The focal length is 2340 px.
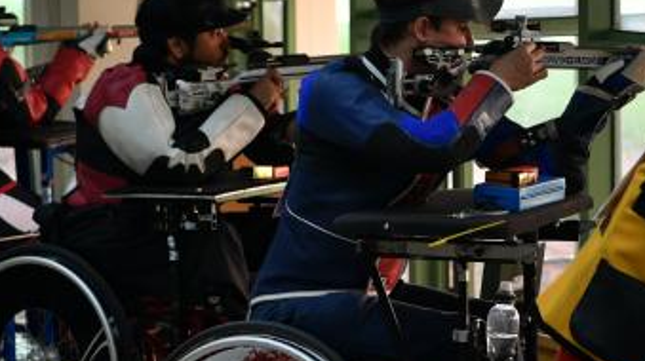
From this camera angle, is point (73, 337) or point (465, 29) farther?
point (73, 337)

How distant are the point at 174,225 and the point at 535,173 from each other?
1169mm

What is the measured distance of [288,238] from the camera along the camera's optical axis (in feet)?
14.9

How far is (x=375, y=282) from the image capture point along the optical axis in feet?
14.1

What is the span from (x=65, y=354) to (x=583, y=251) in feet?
6.63

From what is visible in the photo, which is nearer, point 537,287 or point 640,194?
point 640,194

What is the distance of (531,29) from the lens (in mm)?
4618

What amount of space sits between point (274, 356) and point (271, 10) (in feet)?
15.3

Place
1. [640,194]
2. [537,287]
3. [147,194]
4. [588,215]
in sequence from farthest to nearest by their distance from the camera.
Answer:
[588,215]
[147,194]
[537,287]
[640,194]

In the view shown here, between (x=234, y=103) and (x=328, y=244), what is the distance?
1266 millimetres

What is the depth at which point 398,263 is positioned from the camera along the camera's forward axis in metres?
4.75

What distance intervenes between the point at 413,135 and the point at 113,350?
1256 millimetres

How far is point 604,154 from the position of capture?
6473 mm

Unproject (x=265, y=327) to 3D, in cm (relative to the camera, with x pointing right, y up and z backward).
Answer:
(-10, -27, -426)

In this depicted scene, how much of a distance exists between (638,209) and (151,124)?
211 centimetres

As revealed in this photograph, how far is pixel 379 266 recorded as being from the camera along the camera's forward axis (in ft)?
15.3

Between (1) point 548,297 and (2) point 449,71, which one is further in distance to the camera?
(2) point 449,71

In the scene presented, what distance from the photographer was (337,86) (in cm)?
443

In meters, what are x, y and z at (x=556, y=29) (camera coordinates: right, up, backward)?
(0.66, 0.43, -6.65)

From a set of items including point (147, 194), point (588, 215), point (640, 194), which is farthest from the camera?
point (588, 215)

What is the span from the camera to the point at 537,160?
4792mm

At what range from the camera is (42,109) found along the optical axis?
6.60 metres

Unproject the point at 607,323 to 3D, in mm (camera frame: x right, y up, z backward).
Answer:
(452, -227, -3695)
